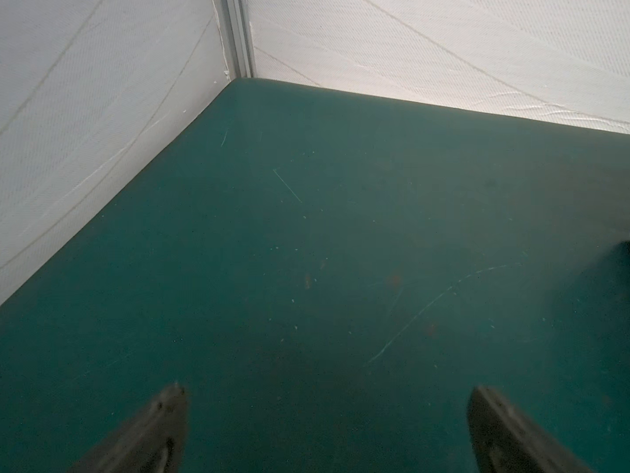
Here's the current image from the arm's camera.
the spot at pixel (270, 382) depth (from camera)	17.0 cm
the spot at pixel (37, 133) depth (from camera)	25.3 cm
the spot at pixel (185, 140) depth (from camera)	32.8 cm
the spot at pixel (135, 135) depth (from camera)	32.9 cm
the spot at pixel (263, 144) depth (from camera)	32.0 cm
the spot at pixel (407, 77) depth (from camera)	37.3 cm
